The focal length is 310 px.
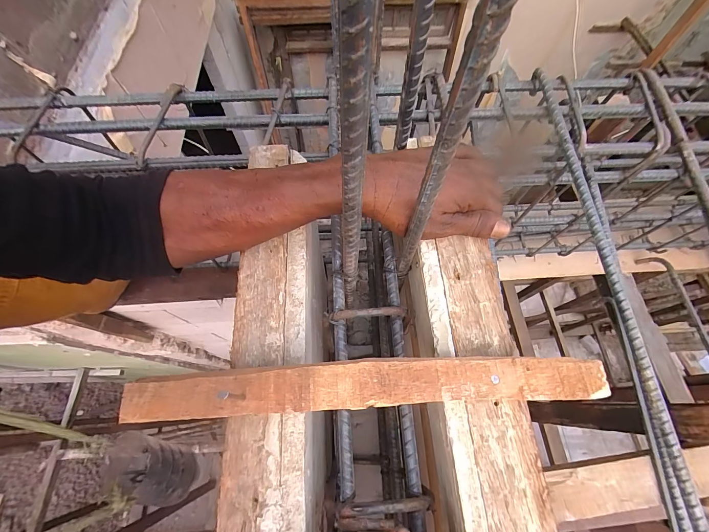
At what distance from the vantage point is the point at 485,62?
121mm

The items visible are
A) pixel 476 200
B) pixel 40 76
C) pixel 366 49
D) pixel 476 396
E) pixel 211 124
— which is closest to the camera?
pixel 366 49

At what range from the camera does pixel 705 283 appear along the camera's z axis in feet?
6.15

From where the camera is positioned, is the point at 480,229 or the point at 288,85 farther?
the point at 288,85

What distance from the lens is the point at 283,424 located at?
23.8 cm

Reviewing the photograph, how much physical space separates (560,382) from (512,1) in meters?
0.22

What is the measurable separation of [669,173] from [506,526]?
1.741ft

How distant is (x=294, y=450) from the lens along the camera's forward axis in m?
0.23

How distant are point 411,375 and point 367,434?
12.54 inches

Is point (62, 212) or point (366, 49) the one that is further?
point (62, 212)

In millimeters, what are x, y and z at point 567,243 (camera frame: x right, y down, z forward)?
(465, -50, 674)

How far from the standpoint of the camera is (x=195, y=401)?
0.708ft

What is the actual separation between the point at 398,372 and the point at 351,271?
10.9cm

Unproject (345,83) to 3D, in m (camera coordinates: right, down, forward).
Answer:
(-0.004, -0.074, 0.126)

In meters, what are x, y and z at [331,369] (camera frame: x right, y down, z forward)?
(-0.016, 0.074, 0.222)

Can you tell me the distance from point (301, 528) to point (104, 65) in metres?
1.54

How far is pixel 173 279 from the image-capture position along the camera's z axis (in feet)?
2.28

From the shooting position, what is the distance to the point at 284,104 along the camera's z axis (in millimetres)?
451

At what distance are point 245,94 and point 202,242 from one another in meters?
0.27

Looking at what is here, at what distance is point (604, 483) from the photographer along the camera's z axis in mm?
530

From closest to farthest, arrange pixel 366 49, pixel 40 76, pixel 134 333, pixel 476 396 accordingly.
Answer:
pixel 366 49 → pixel 476 396 → pixel 40 76 → pixel 134 333

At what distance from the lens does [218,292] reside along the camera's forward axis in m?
0.70

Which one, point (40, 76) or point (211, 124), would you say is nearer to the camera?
point (211, 124)
